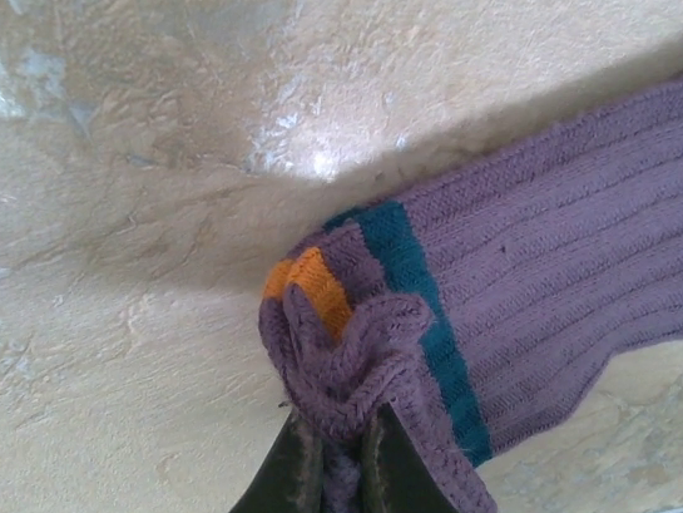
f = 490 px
**How far apart, point to point, are the surface at (34, 223) and the surface at (159, 252), in cm? Round it.**
Approximately 2 centimeters

**Say the depth of the surface at (63, 18). [cm] Round it.**
Approximately 7 centimeters

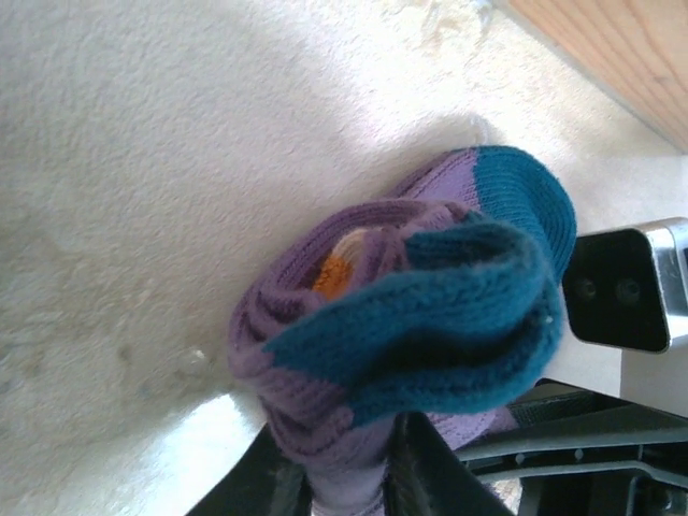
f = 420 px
**How far apart, point to point, are the surface at (183, 194) and the surface at (163, 238), in cm? Round it.**
Approximately 1 centimeter

**Say the depth of the surface at (187, 226). [cm] Round it.**
Approximately 9 centimeters

